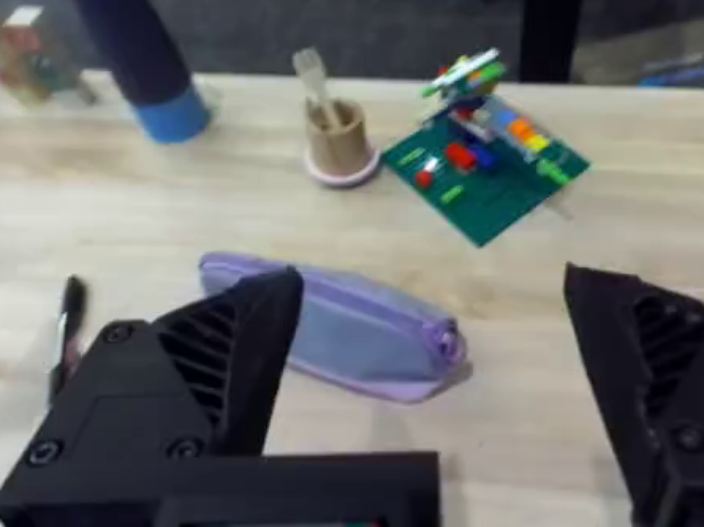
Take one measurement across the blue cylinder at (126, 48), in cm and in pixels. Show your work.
True size ~ 6.6 cm
Opposite edges: (106, 60), (165, 28)
Apparent size = sqrt((165 - 106)**2 + (60 - 28)**2) = 67 px
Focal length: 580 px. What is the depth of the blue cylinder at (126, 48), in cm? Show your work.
Depth = focal length * true size / apparent size = 580 * 6.6 / 67 = 57.1 cm
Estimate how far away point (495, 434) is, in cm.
45.0
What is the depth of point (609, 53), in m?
1.874
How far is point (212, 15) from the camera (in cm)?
233.0
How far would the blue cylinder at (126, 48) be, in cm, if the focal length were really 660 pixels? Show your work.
Depth = focal length * true size / apparent size = 660 * 6.6 / 67 = 65.0 cm
